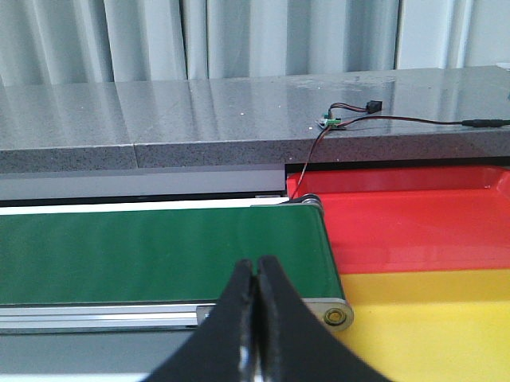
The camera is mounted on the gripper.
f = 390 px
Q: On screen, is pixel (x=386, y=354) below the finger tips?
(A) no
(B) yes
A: B
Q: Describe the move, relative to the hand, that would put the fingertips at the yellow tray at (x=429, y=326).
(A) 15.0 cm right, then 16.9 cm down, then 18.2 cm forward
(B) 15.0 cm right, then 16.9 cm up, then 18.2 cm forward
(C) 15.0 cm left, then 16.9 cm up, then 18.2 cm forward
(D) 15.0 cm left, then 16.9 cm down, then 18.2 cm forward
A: A
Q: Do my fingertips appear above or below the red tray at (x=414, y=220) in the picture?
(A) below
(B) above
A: A
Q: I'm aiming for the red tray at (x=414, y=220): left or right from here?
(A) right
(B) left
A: A
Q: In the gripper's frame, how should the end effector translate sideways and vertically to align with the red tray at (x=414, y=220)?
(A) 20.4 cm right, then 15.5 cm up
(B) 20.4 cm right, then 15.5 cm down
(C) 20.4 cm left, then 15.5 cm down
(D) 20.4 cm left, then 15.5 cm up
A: B
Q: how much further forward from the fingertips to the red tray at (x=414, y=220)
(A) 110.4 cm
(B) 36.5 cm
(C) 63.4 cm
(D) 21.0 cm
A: B
